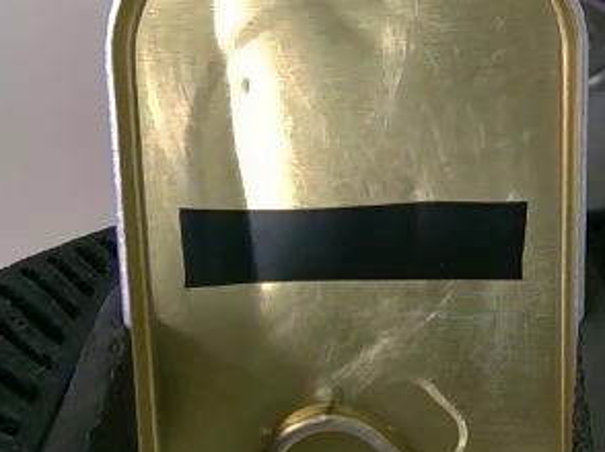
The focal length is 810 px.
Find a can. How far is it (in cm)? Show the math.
Pixel: (352, 268)
Endpoints: (124, 285), (579, 285)
Apparent size = 579 - 124 = 455 px
True size ≈ 5.2 cm
Distance from the camera = focal length * true size / apparent size = 810 * 5.2 / 455 = 9.3 cm
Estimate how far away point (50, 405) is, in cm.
7.9
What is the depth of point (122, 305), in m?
0.093
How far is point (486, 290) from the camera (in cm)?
9.4
